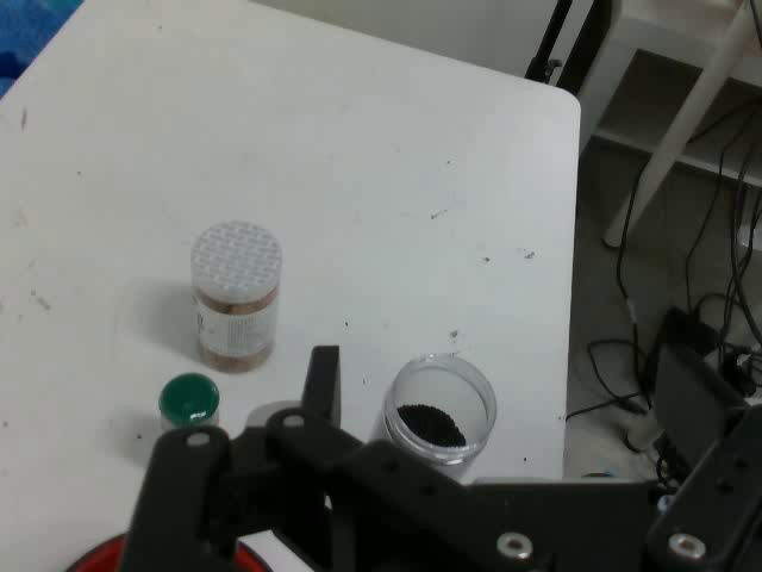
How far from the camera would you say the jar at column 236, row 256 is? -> approximately 51.2 centimeters
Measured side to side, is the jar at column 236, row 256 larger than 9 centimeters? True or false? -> false
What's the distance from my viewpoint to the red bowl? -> approximately 44.1 centimeters
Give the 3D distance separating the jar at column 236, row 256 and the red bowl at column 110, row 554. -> approximately 20.6 centimeters
